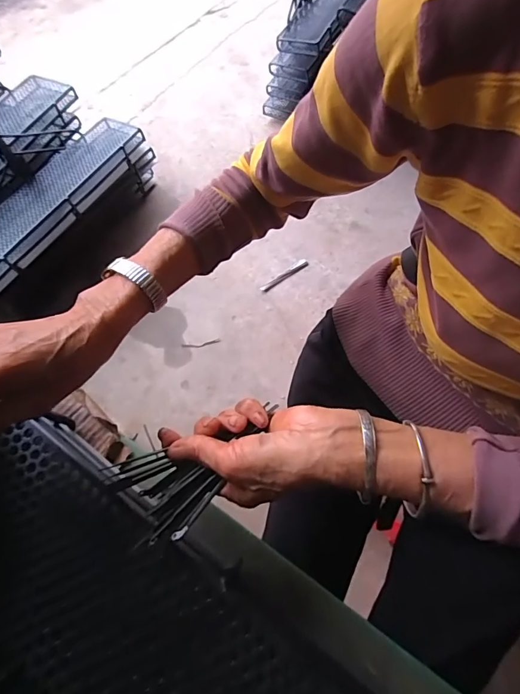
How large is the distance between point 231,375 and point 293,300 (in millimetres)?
282

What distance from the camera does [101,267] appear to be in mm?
1220

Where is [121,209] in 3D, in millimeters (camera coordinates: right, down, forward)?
(-450, -463, 1252)

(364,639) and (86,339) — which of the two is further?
(364,639)

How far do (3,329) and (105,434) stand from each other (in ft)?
0.614

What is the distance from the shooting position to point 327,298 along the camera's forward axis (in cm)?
116.8

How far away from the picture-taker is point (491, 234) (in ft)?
0.726

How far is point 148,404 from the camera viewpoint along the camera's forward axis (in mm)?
1068

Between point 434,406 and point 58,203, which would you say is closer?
point 434,406

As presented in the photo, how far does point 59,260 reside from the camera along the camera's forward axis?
1088 millimetres

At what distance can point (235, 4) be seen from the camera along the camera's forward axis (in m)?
1.807

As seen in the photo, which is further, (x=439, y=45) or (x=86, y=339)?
(x=86, y=339)

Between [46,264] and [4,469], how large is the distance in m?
0.845

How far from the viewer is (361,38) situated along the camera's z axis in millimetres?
190

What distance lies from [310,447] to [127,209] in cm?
122.3

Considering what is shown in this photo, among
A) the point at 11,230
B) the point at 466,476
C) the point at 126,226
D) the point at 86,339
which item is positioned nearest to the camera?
the point at 466,476

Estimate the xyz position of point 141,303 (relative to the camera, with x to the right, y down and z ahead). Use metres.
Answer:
(-0.100, -0.042, 0.341)

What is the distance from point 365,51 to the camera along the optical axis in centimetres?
19.0

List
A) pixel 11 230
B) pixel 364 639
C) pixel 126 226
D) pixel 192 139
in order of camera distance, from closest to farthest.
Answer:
pixel 364 639
pixel 11 230
pixel 126 226
pixel 192 139

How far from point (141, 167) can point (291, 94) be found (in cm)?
62.2

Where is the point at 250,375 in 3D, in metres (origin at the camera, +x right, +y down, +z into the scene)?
(-0.022, 0.060, 1.097)

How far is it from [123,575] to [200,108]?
1.587 meters

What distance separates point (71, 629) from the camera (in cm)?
33.6
